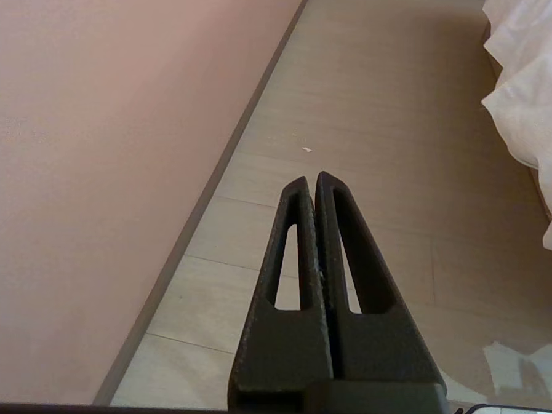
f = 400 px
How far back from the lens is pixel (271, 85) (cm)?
142 cm
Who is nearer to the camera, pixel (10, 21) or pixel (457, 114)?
Pixel (10, 21)
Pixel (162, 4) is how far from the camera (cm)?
61 cm
